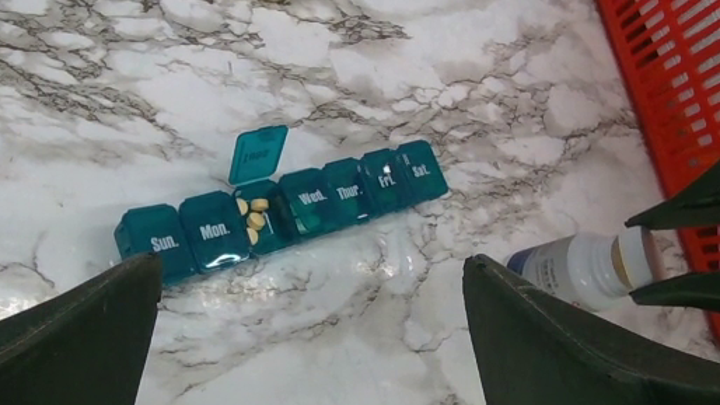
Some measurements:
The z-distance from the camera to the white plastic vitamin bottle @ (587, 268) is 32.3 cm.
With respect to the fingers, the white plastic vitamin bottle @ (587, 268) is located on the right.
The distance between the lens and the white bottle cap is 30.3 cm.
The side offset from the fingertips to the white bottle cap works out to 17.7 cm to the right.
